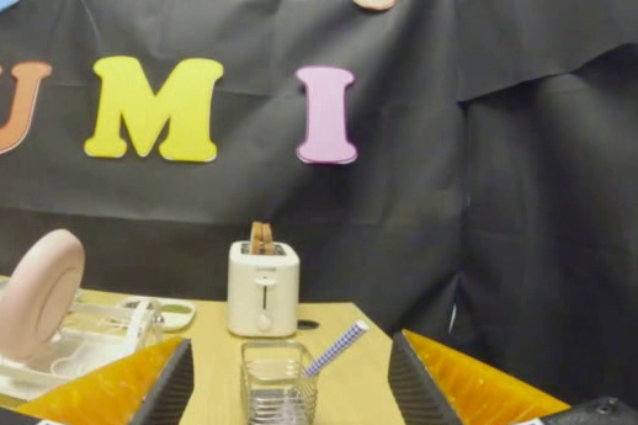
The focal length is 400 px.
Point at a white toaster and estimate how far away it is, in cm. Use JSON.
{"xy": [264, 274], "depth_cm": 64.2}
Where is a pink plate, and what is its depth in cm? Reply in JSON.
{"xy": [40, 292], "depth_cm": 35.0}
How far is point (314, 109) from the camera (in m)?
1.065
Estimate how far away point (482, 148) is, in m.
1.036
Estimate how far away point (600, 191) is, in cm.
61.0
